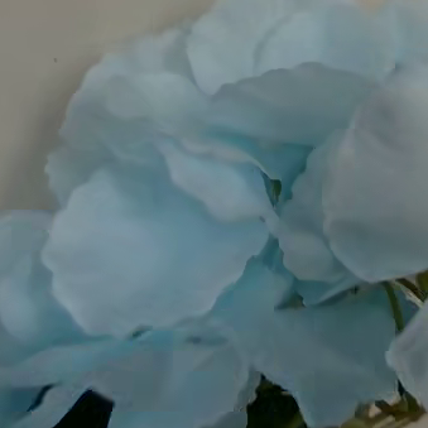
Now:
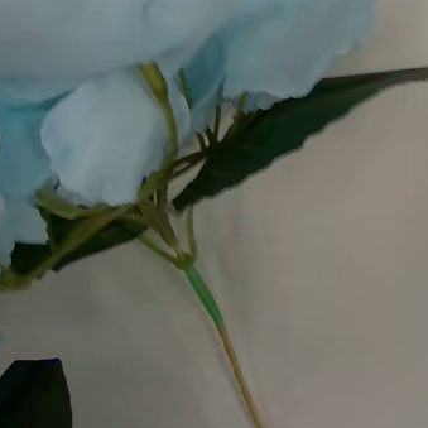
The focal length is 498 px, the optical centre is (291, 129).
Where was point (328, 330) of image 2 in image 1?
out of view
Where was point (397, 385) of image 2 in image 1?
out of view
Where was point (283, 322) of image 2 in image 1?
out of view
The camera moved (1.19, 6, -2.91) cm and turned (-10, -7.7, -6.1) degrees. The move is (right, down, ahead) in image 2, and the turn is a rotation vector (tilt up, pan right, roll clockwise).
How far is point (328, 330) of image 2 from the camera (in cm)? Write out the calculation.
Match in image 1: out of view, so can't triangulate
Estimated depth ≈ 21.2 cm
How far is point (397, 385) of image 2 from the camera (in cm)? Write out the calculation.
Match in image 1: out of view, so can't triangulate
Estimated depth ≈ 22.9 cm
